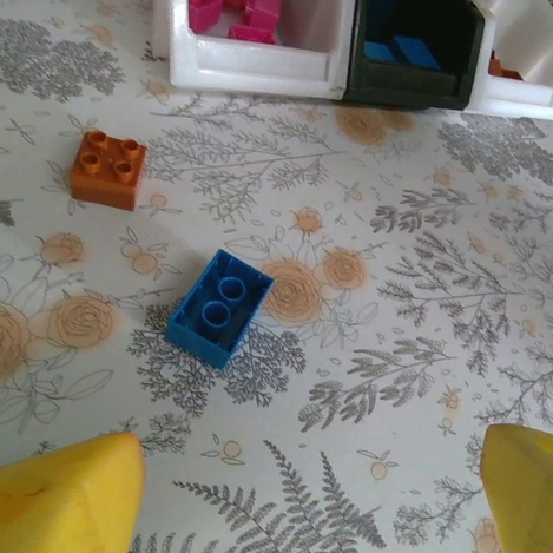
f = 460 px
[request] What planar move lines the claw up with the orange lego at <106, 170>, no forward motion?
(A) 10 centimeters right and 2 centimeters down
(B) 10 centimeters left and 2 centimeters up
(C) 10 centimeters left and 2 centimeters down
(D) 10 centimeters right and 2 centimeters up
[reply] (B)
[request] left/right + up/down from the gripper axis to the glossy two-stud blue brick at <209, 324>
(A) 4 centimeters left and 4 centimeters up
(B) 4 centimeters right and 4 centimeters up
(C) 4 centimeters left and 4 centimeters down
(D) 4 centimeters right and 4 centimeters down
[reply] (C)
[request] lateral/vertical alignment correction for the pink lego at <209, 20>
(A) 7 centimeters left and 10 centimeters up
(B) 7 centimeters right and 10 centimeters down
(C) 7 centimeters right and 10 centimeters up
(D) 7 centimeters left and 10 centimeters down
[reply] (A)
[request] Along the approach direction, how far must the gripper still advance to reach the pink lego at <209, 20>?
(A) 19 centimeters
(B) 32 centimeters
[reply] (B)
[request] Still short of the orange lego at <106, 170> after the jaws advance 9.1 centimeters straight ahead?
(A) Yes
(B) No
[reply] (A)
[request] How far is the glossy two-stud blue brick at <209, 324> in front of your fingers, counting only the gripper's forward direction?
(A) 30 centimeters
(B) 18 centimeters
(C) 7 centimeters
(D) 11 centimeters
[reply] (D)
